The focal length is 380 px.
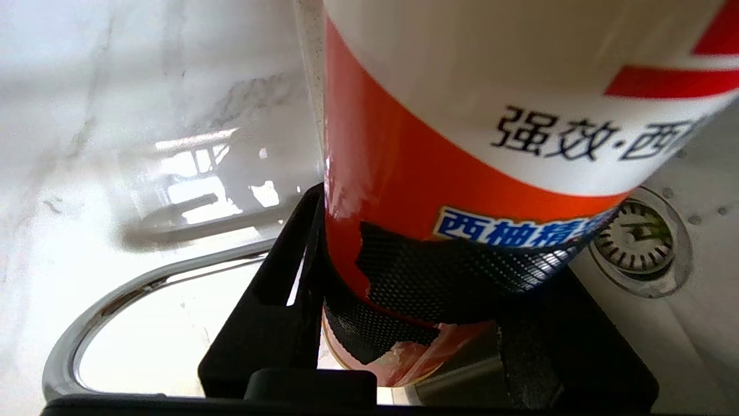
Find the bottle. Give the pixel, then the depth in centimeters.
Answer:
[461, 133], 5.3 centimeters

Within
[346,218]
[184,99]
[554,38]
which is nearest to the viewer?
[554,38]

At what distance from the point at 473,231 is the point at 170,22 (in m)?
0.45

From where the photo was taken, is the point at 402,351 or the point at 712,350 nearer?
the point at 402,351

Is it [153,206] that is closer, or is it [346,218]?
[346,218]

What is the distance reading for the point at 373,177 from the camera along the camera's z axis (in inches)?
2.61

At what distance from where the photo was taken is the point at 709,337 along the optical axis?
327 millimetres

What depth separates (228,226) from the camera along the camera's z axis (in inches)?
19.07

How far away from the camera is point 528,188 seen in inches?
2.25

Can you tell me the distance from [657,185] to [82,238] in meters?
0.61

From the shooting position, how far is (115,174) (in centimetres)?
42.5

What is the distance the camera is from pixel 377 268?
0.08 m

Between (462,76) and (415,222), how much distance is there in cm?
2.8

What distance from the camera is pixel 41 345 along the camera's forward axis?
1.539ft

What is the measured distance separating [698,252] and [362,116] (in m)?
0.39

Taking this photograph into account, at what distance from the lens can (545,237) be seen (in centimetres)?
6.6

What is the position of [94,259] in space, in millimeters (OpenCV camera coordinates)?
(-338, 58, 451)

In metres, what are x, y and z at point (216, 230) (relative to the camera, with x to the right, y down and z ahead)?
(-0.201, 0.023, 0.482)
